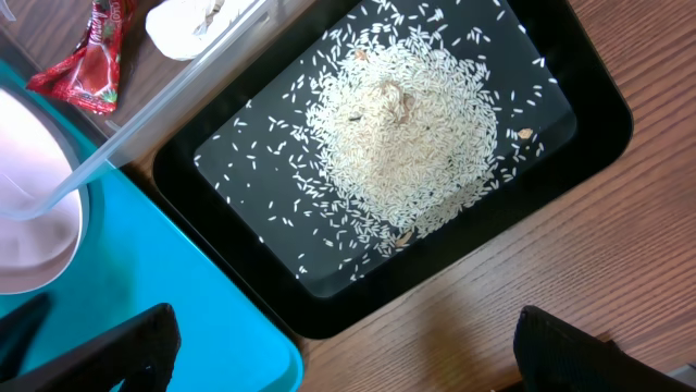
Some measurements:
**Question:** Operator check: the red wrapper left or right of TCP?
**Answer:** left

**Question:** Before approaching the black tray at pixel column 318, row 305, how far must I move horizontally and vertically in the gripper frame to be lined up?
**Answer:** left by 1in, then down by 6in

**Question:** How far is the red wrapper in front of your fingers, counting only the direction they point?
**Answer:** 7in

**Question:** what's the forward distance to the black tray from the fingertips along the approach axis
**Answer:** 7in

